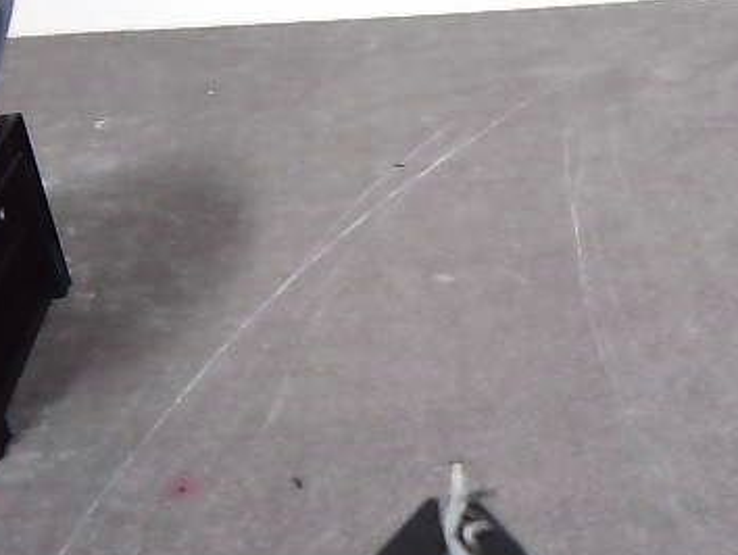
From this vantage point, how far off is pixel (272, 113)?
[a] 59 centimeters
[b] 107 centimeters
a
the depth at pixel (659, 257)?
[a] 41 centimeters
[b] 64 centimeters
a
Camera-wise, pixel (582, 5) or pixel (680, 86), which is closer?
[a] pixel (582, 5)
[b] pixel (680, 86)
b
camera to pixel (367, 476) distance pls
[a] 67 centimeters
[b] 45 centimeters
[c] 21 centimeters
[d] 31 centimeters
d
Which has the larger depth value, pixel (634, 349) or pixel (307, 103)?
[a] pixel (307, 103)
[b] pixel (634, 349)
a
What's the as-the-crow-flies distance from pixel (307, 103) to pixel (659, 257)?
[a] 53 centimeters
[b] 103 centimeters
[c] 200 centimeters
[d] 27 centimeters
d
